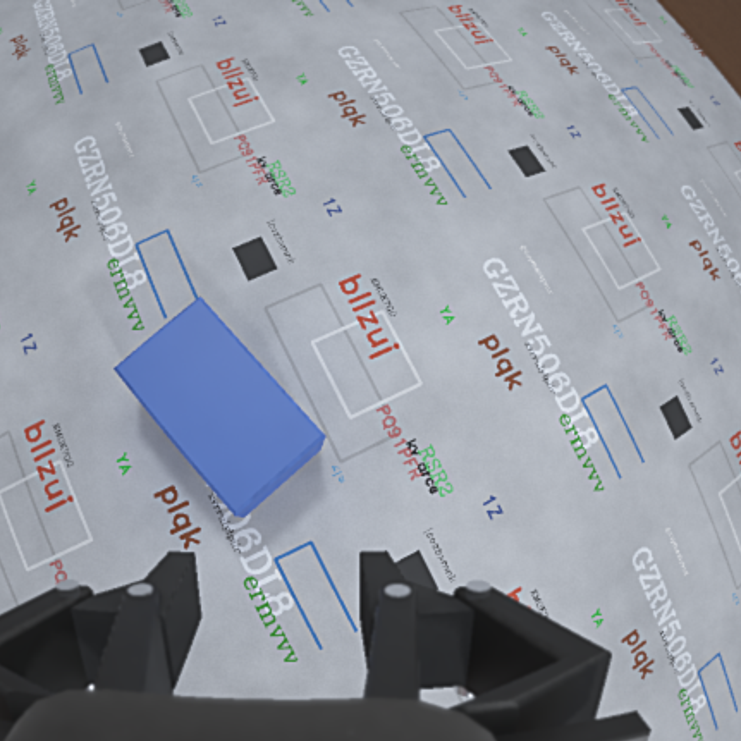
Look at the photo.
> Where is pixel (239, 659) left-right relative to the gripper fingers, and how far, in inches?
Close to 1in to the left.
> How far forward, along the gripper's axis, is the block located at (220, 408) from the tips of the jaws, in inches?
That'd be 4in.
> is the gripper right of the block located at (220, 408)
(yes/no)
yes
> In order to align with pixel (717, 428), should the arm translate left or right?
I'd say right.
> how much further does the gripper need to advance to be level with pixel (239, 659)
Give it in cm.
It's 10cm.
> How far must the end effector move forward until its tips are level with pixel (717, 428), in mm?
Still 153mm.
